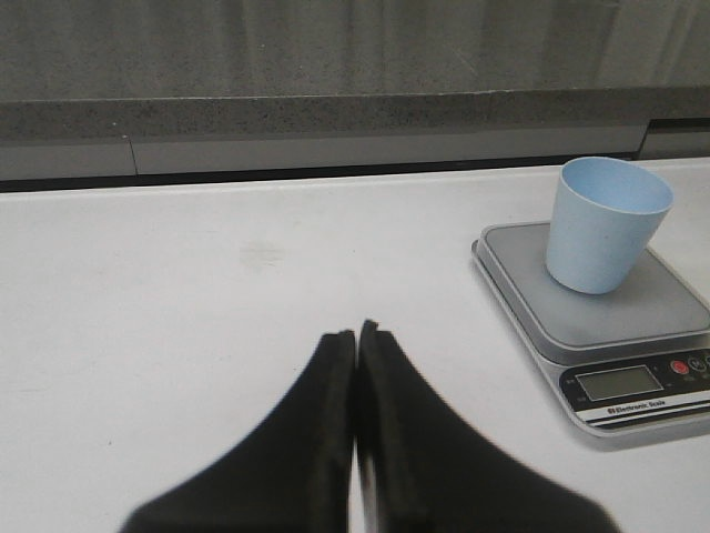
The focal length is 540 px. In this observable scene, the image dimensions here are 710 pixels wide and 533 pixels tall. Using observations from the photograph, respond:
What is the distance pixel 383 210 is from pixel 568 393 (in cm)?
26.3

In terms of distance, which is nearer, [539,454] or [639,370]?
[539,454]

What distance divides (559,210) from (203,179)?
1.228ft

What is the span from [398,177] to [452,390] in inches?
11.63

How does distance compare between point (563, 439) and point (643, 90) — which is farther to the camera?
point (643, 90)

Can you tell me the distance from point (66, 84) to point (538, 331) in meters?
0.49

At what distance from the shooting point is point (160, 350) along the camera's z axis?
398 mm

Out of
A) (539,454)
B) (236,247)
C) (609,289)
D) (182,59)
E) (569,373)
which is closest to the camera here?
(539,454)

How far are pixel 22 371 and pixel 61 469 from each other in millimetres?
90

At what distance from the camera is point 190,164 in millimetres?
584

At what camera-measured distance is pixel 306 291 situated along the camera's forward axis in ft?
1.50

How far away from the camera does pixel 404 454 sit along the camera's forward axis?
0.230 feet

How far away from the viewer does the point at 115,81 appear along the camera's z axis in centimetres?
54.5

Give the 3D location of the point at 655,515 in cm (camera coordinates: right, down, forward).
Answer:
(17.2, 15.7, 31.4)

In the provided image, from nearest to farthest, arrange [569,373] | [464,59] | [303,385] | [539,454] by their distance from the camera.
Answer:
1. [303,385]
2. [539,454]
3. [569,373]
4. [464,59]

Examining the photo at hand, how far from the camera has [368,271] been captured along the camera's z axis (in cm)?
48.2

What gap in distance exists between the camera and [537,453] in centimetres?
34.4

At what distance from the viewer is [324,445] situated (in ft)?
0.24

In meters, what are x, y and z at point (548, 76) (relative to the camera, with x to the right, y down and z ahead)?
(0.218, -0.187, 0.618)

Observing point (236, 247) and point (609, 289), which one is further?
point (236, 247)

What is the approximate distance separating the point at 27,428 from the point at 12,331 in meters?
0.09

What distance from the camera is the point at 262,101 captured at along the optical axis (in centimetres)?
53.7

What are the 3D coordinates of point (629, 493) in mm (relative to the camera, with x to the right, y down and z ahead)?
(162, 149, 325)
